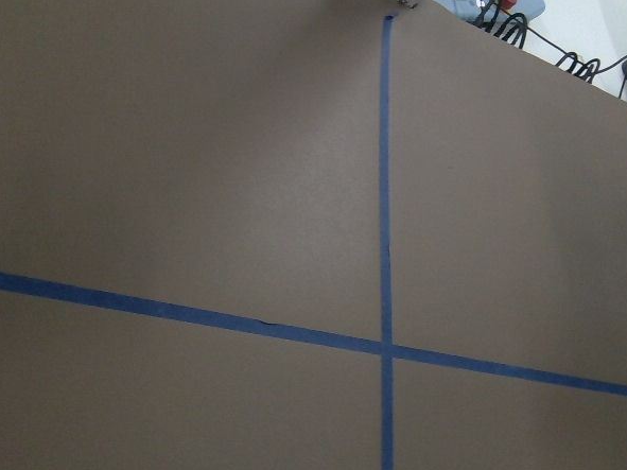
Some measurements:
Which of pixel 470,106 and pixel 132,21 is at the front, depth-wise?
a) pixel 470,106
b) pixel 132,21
b
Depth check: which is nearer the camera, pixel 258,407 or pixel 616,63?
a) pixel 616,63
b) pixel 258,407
b
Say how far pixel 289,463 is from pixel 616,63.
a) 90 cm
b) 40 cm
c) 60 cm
a
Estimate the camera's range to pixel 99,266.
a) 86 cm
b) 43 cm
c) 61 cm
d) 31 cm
d
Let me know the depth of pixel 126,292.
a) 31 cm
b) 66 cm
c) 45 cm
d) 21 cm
a
